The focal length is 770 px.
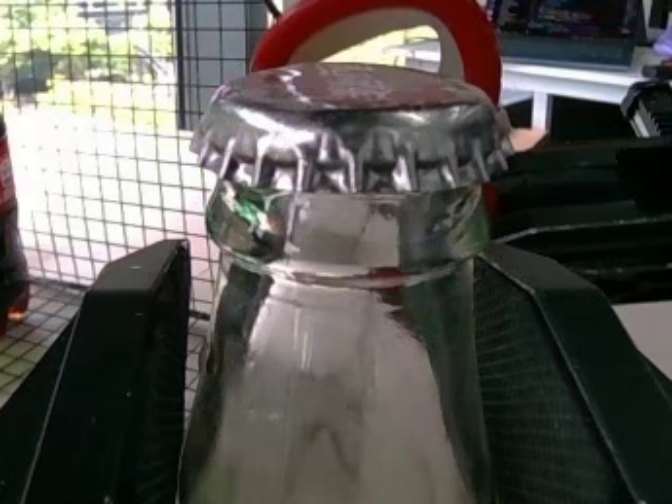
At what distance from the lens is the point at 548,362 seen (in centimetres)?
7.8

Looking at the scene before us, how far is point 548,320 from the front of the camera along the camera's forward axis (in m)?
0.082

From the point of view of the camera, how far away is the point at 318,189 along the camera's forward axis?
0.075 m

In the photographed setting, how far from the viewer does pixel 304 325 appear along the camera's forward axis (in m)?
0.082

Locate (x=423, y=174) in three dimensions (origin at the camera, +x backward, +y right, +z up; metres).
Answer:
(-0.075, 0.008, 0.008)

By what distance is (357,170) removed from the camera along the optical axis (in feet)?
0.244

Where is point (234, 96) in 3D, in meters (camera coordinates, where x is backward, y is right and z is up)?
(-0.081, -0.011, 0.017)

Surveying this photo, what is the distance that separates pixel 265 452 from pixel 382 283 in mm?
24

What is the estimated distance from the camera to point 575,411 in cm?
7.1

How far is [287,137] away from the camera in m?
0.075

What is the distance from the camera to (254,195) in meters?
0.079

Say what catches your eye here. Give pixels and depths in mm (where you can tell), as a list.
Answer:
- silver crown cap (353, 141): 74 mm
- glass bottle (341, 386)

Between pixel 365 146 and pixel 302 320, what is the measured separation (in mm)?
20

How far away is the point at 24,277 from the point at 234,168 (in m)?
0.336
